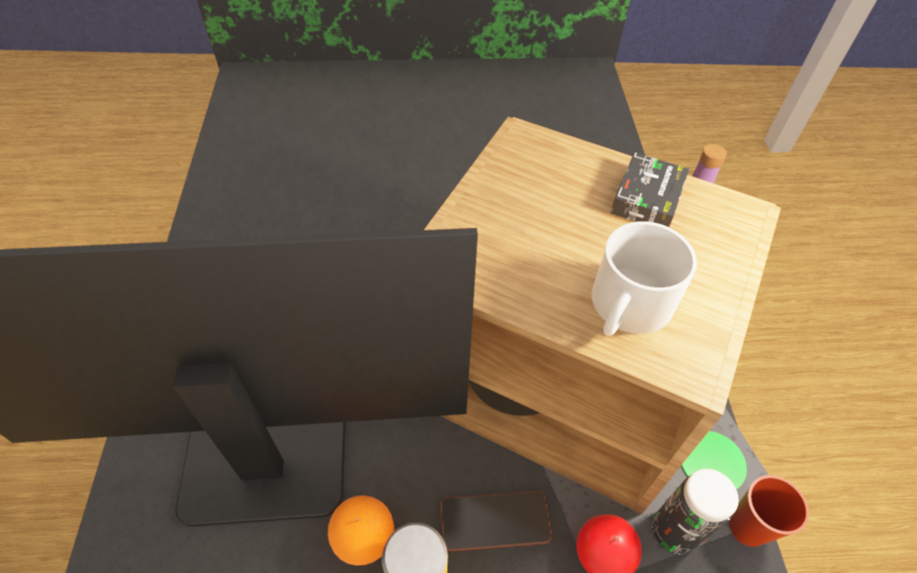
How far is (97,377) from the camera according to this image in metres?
0.663

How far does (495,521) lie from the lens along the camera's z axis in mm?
828

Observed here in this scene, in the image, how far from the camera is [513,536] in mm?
817

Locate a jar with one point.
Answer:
(695,511)

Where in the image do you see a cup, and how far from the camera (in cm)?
(771, 509), 81.7 cm

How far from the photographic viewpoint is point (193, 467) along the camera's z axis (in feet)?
2.832

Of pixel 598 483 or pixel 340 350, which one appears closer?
pixel 340 350

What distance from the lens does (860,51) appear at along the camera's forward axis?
9.640 feet

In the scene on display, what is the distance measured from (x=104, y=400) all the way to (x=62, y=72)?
2817 millimetres

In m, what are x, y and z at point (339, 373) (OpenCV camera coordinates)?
(-0.132, 0.097, 0.695)

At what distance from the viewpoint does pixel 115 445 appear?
891 mm

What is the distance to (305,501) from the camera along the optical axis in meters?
0.838

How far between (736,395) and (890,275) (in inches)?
32.79

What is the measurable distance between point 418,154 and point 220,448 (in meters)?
0.722

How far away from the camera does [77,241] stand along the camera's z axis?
7.415ft

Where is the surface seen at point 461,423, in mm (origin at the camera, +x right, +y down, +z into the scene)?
(4, 200, 910)

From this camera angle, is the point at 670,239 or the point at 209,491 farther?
the point at 209,491

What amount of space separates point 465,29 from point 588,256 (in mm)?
903

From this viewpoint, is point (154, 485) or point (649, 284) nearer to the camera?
point (649, 284)
